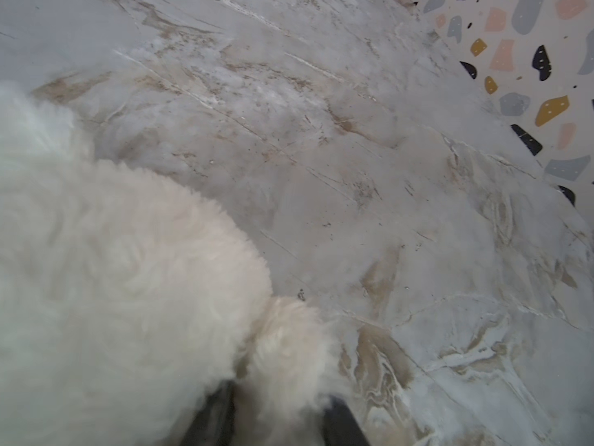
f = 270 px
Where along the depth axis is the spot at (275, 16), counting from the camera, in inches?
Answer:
That's 12.3 inches.
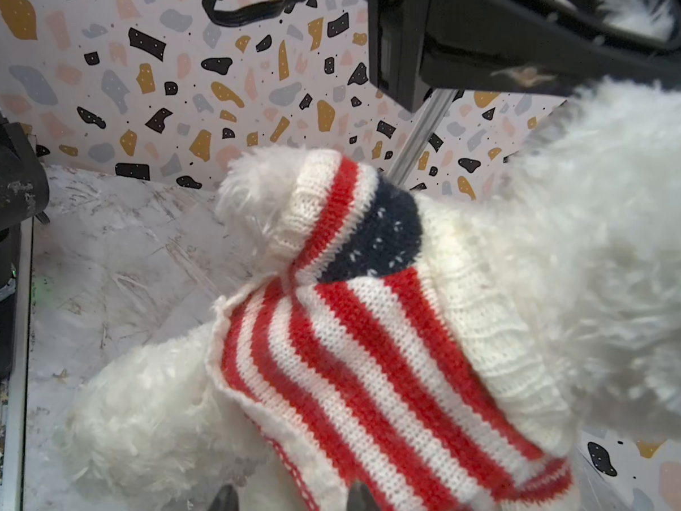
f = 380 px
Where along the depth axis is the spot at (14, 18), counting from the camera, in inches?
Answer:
That's 18.1 inches.
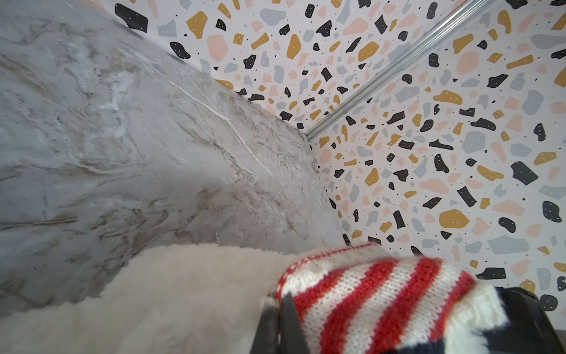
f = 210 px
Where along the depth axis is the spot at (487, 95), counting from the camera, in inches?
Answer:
That's 24.7 inches.
